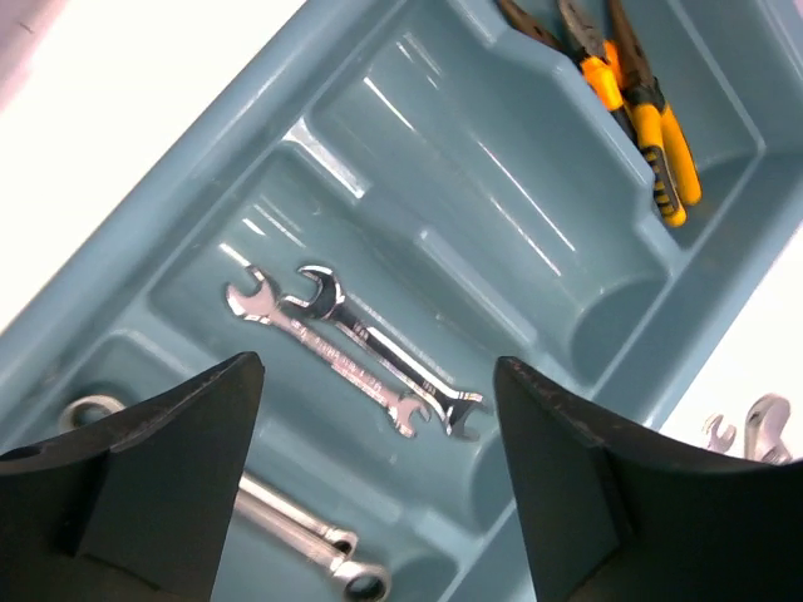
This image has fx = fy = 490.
Relative to the end effector, the slim spanner located at <255, 307> falls on the left.
In the left-right direction, the combination wrench located at <453, 404> is displaced from the claw by 0.044 m to the right.
The forward offset of the slim spanner located at <255, 307> from the gripper's fingertips along the approach axis is 0.100 m.
